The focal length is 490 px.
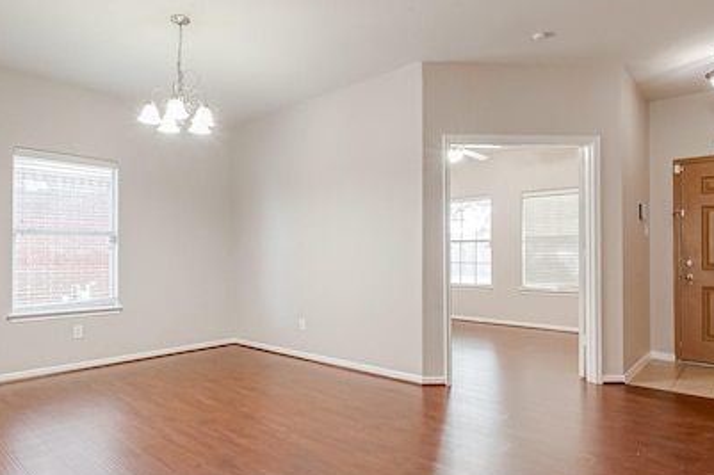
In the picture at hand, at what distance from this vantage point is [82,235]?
487 cm

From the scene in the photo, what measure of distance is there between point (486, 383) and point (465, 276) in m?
4.18

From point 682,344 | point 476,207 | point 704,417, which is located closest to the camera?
point 704,417

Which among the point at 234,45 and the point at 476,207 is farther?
the point at 476,207

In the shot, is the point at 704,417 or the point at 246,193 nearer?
the point at 704,417

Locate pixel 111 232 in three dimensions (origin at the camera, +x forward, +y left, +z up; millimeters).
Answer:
(5081, 2579, 50)

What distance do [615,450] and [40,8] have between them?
4595 mm

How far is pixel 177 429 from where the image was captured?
3.17m

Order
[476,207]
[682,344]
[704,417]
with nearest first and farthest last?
[704,417] → [682,344] → [476,207]

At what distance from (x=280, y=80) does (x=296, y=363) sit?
9.30ft

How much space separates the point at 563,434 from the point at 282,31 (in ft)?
11.2

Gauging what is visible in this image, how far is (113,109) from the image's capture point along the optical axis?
16.8 ft

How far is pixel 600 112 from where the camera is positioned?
4.47 meters

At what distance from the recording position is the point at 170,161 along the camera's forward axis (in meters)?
5.60

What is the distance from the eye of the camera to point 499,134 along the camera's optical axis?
14.5 feet

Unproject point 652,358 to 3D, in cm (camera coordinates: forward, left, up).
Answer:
(546, -319, -132)

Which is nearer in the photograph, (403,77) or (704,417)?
(704,417)

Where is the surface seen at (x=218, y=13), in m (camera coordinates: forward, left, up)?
(3.42, 0.96, 1.54)

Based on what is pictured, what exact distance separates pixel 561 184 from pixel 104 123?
6054 mm

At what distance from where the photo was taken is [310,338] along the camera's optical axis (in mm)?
5271

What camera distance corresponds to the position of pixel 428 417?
3.47 meters

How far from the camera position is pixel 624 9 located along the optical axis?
136 inches

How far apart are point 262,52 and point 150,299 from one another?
9.71 feet
